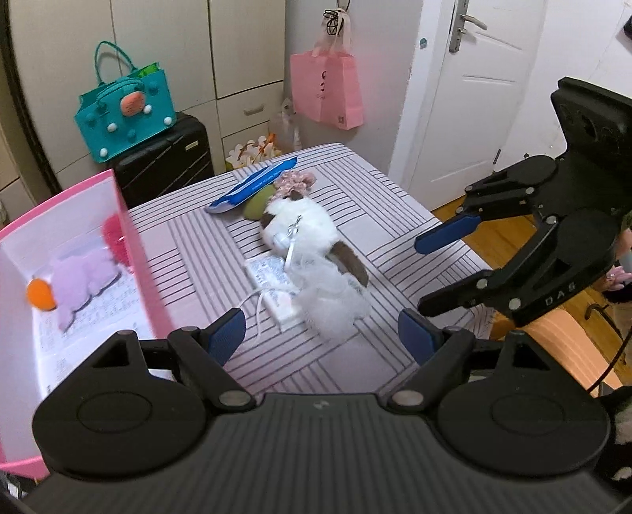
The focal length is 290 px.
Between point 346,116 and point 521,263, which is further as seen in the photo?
point 346,116

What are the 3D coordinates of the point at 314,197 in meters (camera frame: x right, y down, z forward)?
(-0.007, -0.068, 0.431)

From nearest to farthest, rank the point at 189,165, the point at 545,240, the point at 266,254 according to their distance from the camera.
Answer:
the point at 545,240 < the point at 266,254 < the point at 189,165

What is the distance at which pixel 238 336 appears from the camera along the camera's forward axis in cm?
14.4

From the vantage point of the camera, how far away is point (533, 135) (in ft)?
4.018

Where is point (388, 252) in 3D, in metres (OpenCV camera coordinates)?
(0.089, 0.010, 0.369)

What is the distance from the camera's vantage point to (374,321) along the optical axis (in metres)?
0.300

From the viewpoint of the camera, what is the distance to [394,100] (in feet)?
2.704

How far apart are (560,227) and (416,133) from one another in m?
0.894

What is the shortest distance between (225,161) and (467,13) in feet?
3.807

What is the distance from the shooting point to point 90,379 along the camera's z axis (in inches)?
2.01

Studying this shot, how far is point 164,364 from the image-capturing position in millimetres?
85

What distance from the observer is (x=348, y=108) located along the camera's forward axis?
2.959ft

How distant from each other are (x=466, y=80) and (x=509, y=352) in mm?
1115

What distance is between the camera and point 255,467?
37 millimetres

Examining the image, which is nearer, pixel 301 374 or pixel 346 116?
pixel 301 374

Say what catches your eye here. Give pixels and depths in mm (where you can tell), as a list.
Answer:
- lilac plush (81, 277): 264 mm
- red plush (115, 237): 295 mm
- striped table (379, 186): 462 mm
- small white packet (271, 284): 298 mm
- orange ball (40, 293)

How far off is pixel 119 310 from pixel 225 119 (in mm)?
1056
